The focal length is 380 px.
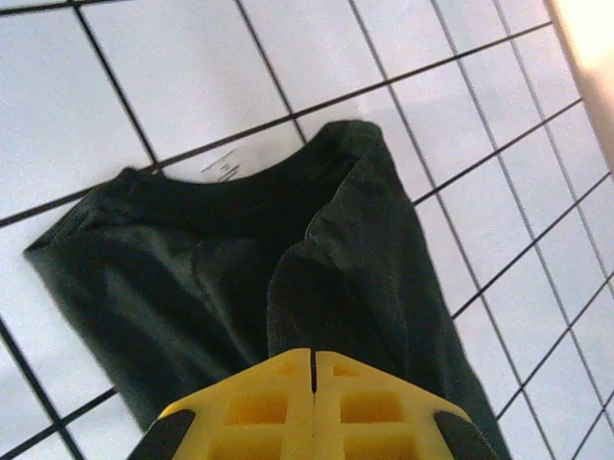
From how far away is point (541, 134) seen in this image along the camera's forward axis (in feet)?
1.352

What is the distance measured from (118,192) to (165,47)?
3.85 inches

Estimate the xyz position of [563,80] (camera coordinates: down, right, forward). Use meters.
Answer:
(-0.181, 0.309, 0.449)

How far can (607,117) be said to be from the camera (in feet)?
1.524

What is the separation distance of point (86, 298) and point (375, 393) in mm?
167

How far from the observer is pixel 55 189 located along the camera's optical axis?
19.5 cm

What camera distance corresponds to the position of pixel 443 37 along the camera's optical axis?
1.166 ft

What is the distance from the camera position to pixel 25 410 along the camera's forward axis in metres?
0.178

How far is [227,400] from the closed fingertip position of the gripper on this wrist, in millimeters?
30

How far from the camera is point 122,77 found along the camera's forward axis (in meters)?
0.217

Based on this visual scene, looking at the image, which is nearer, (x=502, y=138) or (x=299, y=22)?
(x=299, y=22)

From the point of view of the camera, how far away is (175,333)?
20.3cm

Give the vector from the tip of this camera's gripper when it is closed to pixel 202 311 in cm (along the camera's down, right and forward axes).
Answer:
(1.0, -5.9, 11.8)

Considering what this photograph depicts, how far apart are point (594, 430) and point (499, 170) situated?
0.287 meters

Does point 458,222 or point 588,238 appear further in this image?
point 588,238

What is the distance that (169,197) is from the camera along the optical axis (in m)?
0.215

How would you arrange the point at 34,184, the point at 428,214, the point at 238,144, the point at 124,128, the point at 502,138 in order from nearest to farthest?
the point at 34,184 < the point at 124,128 < the point at 238,144 < the point at 428,214 < the point at 502,138

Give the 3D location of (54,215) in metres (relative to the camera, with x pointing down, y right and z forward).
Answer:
(-0.009, -0.129, 0.193)

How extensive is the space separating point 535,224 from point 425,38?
0.215 meters

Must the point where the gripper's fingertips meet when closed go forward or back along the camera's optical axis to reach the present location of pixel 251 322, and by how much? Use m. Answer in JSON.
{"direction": "forward", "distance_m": 0.123}

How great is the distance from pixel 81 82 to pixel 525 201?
392mm

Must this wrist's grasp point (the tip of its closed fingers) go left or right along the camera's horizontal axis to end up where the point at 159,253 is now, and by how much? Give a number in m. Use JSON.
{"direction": "left", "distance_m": 0.079}

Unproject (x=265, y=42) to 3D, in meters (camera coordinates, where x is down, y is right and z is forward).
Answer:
(-0.133, -0.028, 0.264)

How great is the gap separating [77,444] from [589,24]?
62.4 cm

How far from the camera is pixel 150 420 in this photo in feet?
0.637

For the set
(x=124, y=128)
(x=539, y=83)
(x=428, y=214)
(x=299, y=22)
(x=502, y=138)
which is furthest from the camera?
(x=539, y=83)
